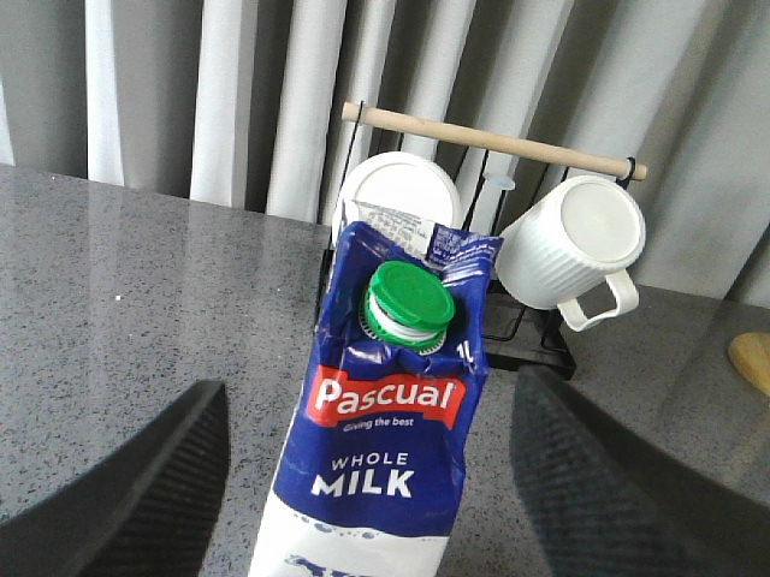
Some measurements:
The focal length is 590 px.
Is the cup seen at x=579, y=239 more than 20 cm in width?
no
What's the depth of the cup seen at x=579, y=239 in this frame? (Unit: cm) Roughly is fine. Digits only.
42
